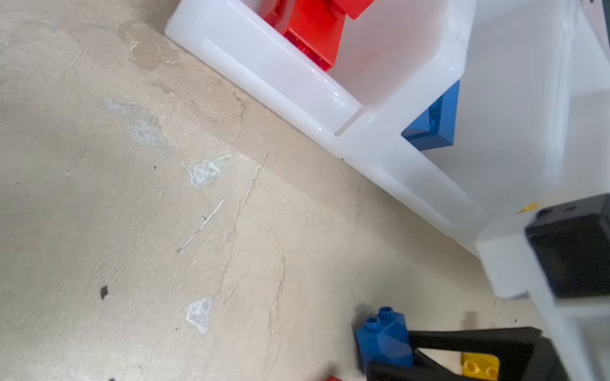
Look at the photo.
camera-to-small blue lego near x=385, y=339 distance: 25.3 cm
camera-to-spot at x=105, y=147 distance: 15.5 cm
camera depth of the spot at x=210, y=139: 19.4 cm
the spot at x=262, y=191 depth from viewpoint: 21.6 cm
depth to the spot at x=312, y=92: 19.2 cm
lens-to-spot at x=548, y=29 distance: 31.0 cm
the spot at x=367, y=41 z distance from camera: 23.7 cm
